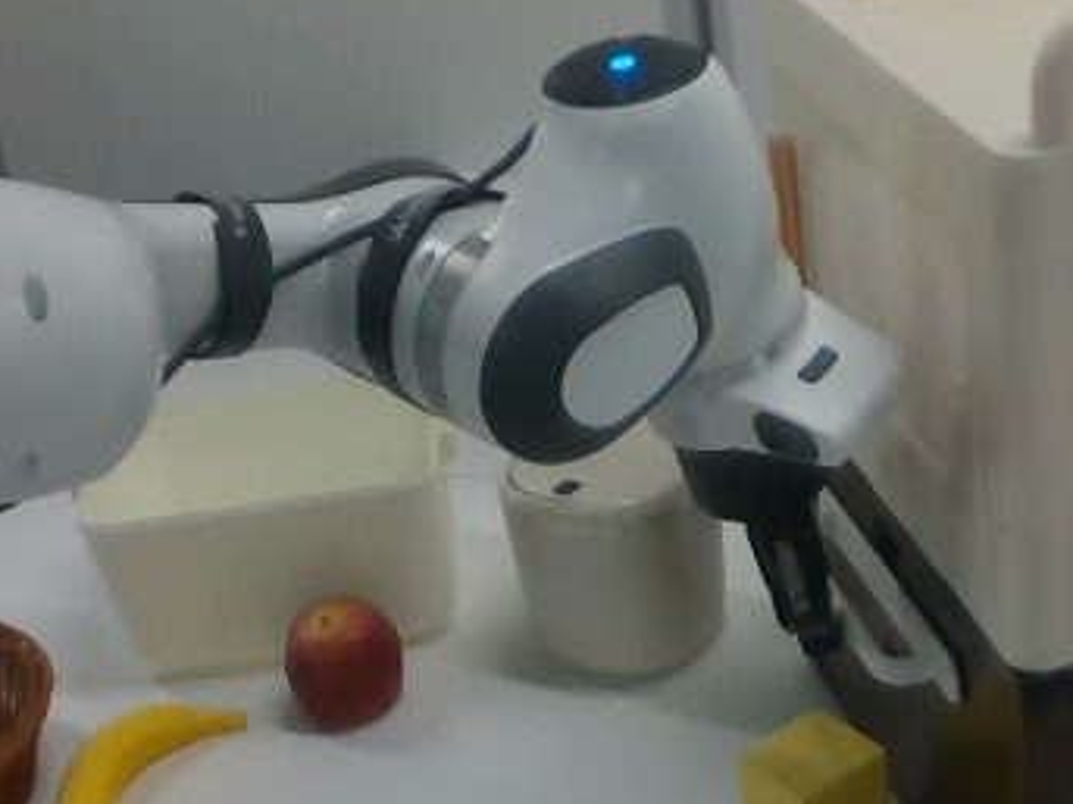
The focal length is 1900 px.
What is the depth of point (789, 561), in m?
0.92
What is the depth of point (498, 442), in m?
0.77
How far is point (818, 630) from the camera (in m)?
0.99
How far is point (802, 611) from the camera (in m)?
0.91
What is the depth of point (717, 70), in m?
0.77
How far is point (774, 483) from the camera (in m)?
0.89
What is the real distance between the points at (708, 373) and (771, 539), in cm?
11.0
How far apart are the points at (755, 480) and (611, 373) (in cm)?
14.4
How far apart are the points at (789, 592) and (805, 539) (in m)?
0.03
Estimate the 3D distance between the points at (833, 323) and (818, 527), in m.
0.12
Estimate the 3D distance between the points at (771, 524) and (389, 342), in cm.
21.3
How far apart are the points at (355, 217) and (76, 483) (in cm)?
21.9
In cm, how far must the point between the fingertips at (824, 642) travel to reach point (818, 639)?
2.2
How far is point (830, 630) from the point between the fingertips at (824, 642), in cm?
2.6
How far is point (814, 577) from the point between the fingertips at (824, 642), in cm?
6.7
